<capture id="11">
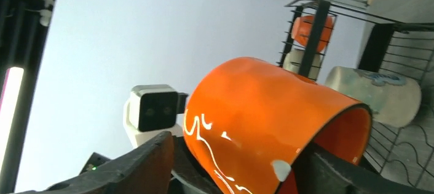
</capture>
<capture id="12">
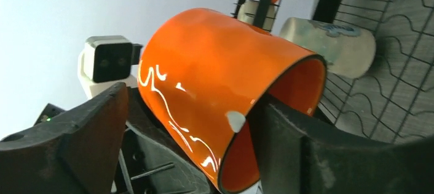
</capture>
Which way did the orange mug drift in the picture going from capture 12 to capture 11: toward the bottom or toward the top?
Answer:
Toward the bottom
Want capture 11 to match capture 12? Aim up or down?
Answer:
Down
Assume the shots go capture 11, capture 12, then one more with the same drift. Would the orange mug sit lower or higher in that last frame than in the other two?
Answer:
Higher
